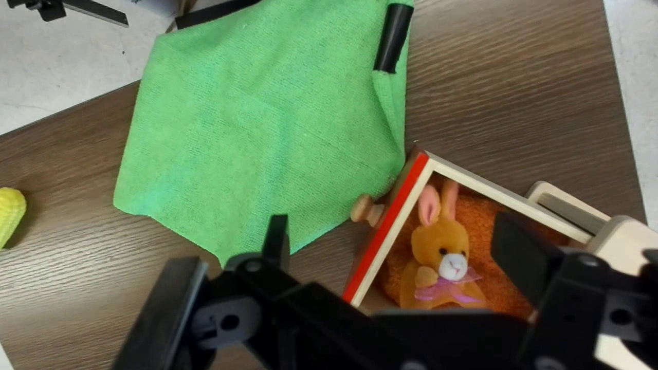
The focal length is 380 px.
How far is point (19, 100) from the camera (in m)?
1.13
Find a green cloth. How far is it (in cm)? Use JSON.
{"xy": [266, 136], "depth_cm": 31.1}
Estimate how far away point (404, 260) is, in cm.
27.4
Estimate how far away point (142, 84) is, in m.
0.32
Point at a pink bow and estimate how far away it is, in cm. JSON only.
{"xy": [428, 293], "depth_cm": 24.3}
